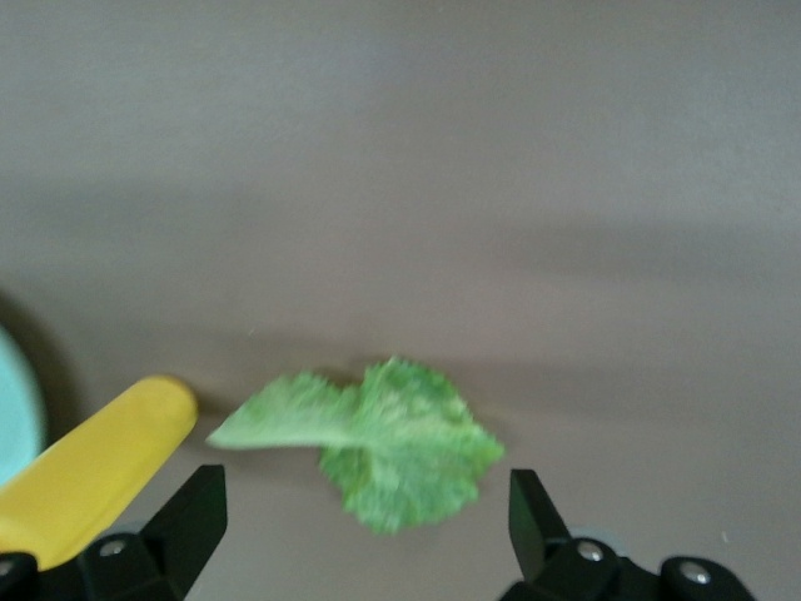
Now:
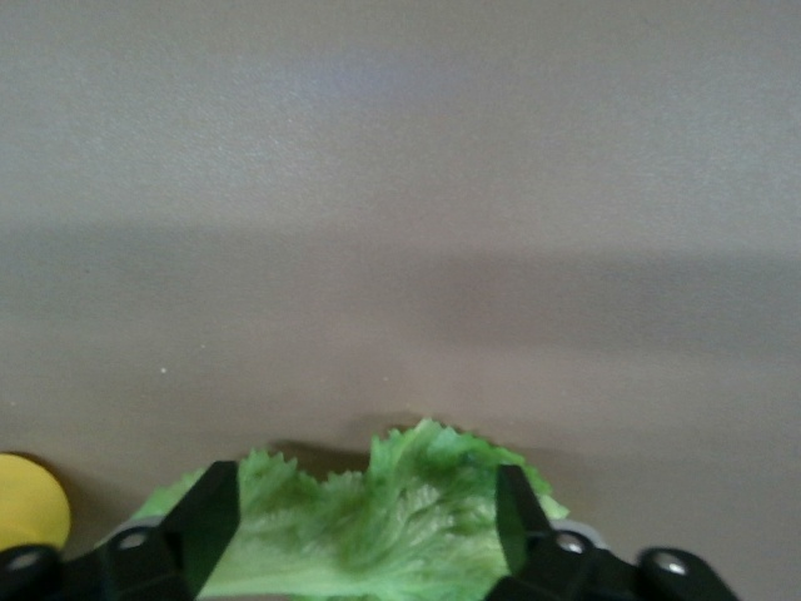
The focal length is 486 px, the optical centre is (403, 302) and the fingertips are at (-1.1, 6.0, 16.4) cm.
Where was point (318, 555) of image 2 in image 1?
[336, 427]
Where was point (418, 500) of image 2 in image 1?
[388, 399]
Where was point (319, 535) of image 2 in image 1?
[336, 417]
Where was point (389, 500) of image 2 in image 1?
[373, 399]
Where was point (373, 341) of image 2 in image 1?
[366, 314]
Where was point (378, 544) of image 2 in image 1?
[367, 422]
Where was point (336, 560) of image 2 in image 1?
[345, 430]
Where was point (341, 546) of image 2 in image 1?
[347, 423]
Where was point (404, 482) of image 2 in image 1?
[381, 390]
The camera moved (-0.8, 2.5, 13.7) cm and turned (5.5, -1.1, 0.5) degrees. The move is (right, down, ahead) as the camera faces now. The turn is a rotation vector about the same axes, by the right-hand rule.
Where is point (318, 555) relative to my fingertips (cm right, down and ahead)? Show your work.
In image 1: (336, 427)
Lens distortion: small
Corrected for the turn = (336, 427) rotated by (-5.5, 1.1, -0.5) degrees = (345, 478)
Parallax in y = 478 - 555 = -77 px
Pixels from centre = 478 - 302 = 176 px
Depth = (focal length · move down - pixels from centre · move ahead) / parallax = (486 · 2.5 - 176 · 13.7) / (-77) = (1215 - 2411.2) / (-77) = -1196.2 / (-77) = 15.5 cm
Right of the camera = (x - centre x) · depth / focal length = (318 - 403) · 15.5 / 486 = -2.7 cm
Down from the camera = (y - centre y) · depth / focal length = (555 - 302) · 15.5 / 486 = 8.1 cm
Offset = (right, down, depth) - fingertips = (-2.7, 8.1, 15.5) - (-1.1, 6.0, 16.4) = (-1.6, 2.1, -0.9) cm
Between the fingers? no
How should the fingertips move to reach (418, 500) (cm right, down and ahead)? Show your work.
In image 1: (388, 399)
Lens distortion: small
Corrected for the turn = (388, 399) rotated by (-5.5, 1.1, -0.5) degrees = (398, 449)
Parallax in y = 449 - 500 = -51 px
Pixels from centre = 449 - 302 = 147 px
Depth = (focal length · move down - pixels from centre · move ahead) / parallax = (486 · 2.5 - 147 · 13.7) / (-51) = (1215 - 2013.9) / (-51) = -798.9 / (-51) = 15.7 cm
Right of the camera = (x - centre x) · depth / focal length = (418 - 403) · 15.7 / 486 = 0.5 cm
Down from the camera = (y - centre y) · depth / focal length = (500 - 302) · 15.7 / 486 = 6.4 cm
Offset = (right, down, depth) - fingertips = (0.5, 6.4, 15.7) - (-1.1, 6.0, 16.4) = (1.6, 0.4, -0.7) cm
Between the fingers? yes
